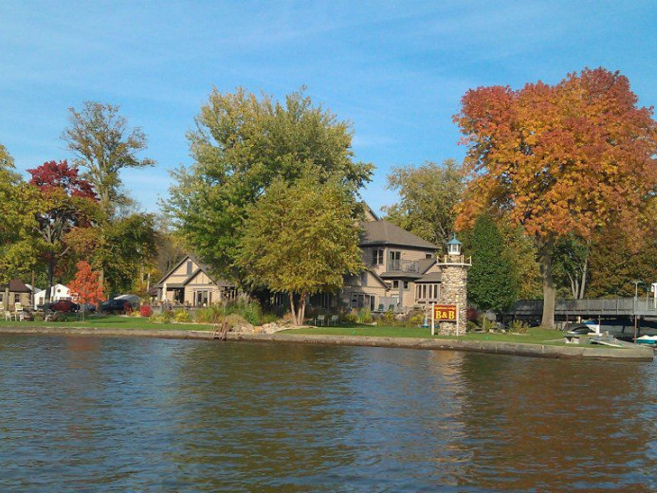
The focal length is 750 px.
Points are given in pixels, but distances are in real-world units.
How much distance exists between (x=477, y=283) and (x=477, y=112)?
13.9 m

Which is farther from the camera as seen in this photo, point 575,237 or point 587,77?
point 575,237

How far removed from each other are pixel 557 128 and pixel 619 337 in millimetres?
19130

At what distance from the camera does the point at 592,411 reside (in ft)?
80.4

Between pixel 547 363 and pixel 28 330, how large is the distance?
36016 millimetres

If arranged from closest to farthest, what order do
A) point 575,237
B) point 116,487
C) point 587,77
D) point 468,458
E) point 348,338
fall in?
point 116,487
point 468,458
point 348,338
point 587,77
point 575,237

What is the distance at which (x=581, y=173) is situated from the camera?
55.0 meters

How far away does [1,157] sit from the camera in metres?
63.9

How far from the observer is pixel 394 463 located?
16993mm

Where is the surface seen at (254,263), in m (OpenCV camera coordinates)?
(-6.03, 1.35, 61.13)

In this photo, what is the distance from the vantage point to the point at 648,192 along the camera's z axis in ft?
198

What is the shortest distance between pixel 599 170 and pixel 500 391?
3012 cm

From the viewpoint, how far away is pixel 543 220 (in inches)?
2189

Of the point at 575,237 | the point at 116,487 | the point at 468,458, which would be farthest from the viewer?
the point at 575,237

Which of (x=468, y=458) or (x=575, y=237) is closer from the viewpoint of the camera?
(x=468, y=458)

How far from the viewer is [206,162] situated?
63899 millimetres

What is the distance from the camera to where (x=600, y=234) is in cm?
6153

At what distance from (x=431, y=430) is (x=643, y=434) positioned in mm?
5872

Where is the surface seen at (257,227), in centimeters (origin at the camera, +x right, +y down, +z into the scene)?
(-562, -154, 5932)

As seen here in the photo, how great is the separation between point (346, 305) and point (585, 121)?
28817 millimetres

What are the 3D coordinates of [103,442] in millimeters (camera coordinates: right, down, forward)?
(-5471, 4767, 18190)

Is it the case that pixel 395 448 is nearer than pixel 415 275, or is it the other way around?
pixel 395 448

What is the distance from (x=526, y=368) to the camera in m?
37.3
